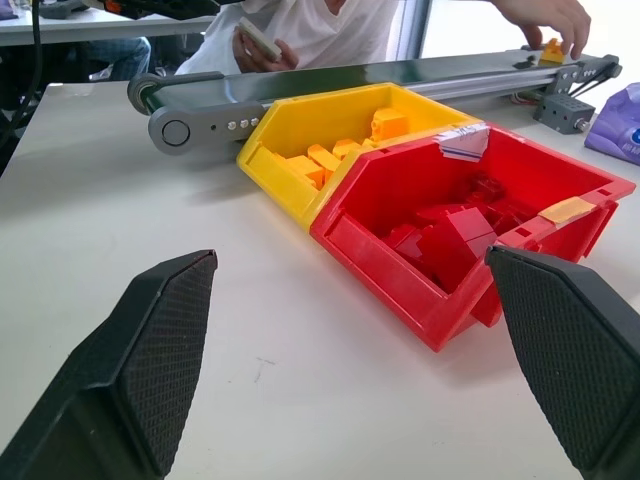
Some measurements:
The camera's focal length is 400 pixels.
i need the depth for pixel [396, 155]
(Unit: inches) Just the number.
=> 10.4
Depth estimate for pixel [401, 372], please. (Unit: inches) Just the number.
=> 8.3
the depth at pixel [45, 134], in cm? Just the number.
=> 42.6
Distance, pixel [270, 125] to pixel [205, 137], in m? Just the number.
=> 0.055
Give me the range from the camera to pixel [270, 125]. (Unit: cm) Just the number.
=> 33.4
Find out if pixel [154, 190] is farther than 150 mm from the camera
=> Yes
